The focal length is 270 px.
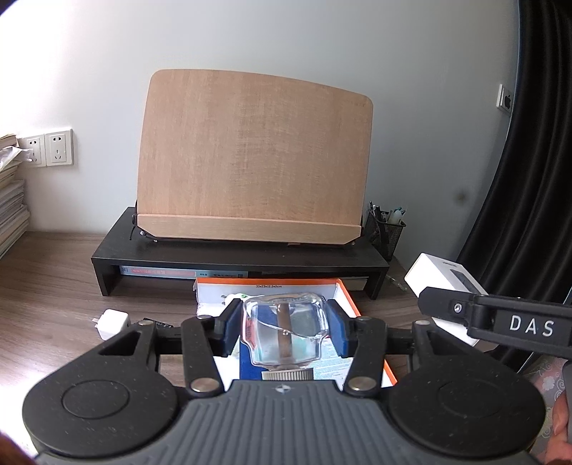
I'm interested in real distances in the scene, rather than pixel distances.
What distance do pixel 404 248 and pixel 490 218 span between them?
291mm

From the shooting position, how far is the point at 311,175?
1.407 feet

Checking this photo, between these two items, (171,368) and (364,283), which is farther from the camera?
(364,283)

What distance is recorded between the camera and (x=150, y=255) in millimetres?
360

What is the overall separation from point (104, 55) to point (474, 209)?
1070mm

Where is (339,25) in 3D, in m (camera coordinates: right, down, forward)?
(0.112, -0.446, 0.400)

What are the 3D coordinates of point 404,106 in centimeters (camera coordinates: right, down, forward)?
(27.6, -31.7, 50.7)

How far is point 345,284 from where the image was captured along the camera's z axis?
1.531 ft

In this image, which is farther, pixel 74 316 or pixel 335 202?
pixel 335 202

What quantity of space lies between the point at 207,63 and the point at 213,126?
16.8 centimetres

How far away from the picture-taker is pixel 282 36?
0.401 metres

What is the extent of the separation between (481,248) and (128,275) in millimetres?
906

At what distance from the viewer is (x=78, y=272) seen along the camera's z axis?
1.281 ft

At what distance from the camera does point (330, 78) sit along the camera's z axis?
0.459m

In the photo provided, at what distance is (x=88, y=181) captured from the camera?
461 mm

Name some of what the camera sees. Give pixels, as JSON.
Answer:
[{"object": "orange-rimmed tray", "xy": [341, 296]}, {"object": "desk", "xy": [53, 286]}]

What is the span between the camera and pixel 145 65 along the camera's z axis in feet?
1.246

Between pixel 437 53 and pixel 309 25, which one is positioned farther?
pixel 437 53
